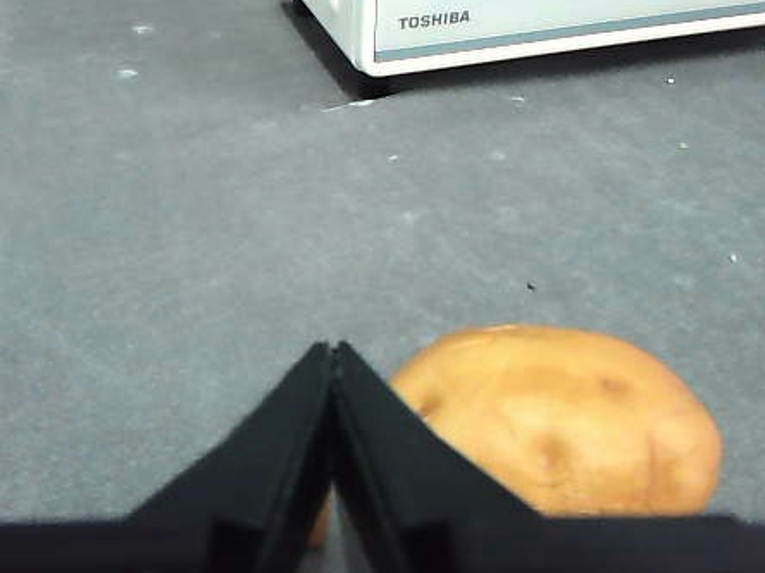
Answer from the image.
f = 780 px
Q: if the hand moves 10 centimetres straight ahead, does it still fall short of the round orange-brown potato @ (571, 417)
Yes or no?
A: No
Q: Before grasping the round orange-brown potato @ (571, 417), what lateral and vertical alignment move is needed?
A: Right by 5.6 centimetres, then down by 3.9 centimetres
